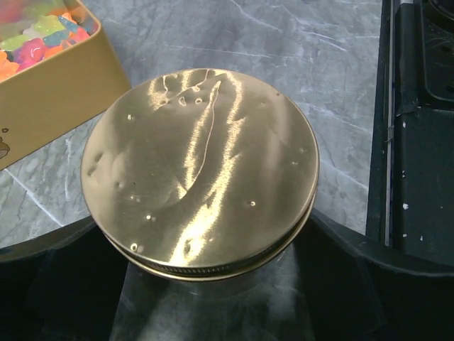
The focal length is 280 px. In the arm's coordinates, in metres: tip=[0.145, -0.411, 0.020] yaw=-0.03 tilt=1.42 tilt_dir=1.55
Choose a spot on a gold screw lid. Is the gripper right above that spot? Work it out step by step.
Gold screw lid: pixel (202, 171)
Where the gripper would land: (215, 205)
Error right in the picture ≈ 0.002 m
Error up in the picture ≈ -0.016 m (measured parallel to the ground, though from here the point appears above the landing spot)
Picture right, in the arm's axes = (cos(yaw), sin(yaw)) = (cos(-0.03), sin(-0.03)) = (1.000, -0.030)
Picture up, in the arm's axes = (-sin(yaw), cos(yaw)) = (0.030, 1.000)
Move = error right * picture right + error up * picture up = 0.002 * (1.000, -0.030) + (-0.016) * (0.030, 1.000) = (0.002, -0.016) m
Goal = tip + move = (0.145, -0.411) + (0.002, -0.016) = (0.147, -0.427) m
Length of the move = sqrt(0.002^2 + (-0.016)^2) = 0.016 m
Lined up (within 0.02 m)? 0.016 < 0.02, so yes
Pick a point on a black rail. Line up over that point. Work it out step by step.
Black rail: pixel (418, 142)
Where the gripper would land: (215, 205)
Error right in the picture ≈ 0.125 m
Error up in the picture ≈ 0.043 m
Picture right, in the arm's axes = (cos(yaw), sin(yaw)) = (cos(-0.03), sin(-0.03)) = (1.000, -0.030)
Picture up, in the arm's axes = (-sin(yaw), cos(yaw)) = (0.030, 1.000)
Move = error right * picture right + error up * picture up = 0.125 * (1.000, -0.030) + 0.043 * (0.030, 1.000) = (0.126, 0.039) m
Goal = tip + move = (0.145, -0.411) + (0.126, 0.039) = (0.271, -0.372) m
Length of the move = sqrt(0.126^2 + 0.039^2) = 0.132 m
Lined up before moving (within 0.02 m)? 0.132 >= 0.02, so no
